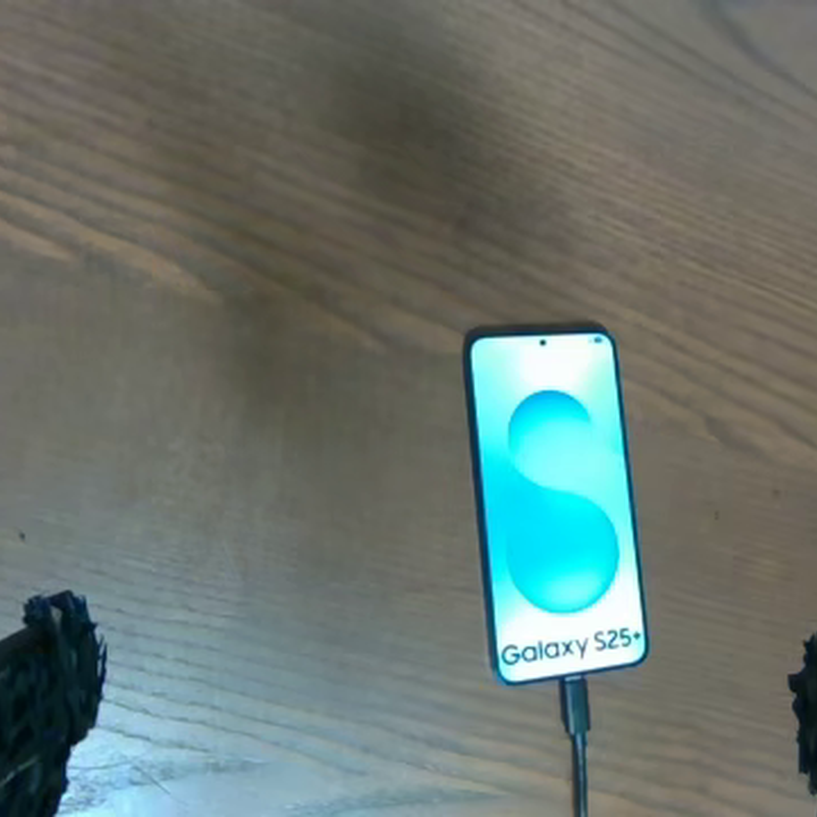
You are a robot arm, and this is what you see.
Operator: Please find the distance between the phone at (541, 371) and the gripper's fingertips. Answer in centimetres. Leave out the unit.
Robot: 25.9
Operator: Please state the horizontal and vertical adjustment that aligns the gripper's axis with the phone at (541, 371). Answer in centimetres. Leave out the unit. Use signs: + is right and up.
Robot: 4.3, -6.4
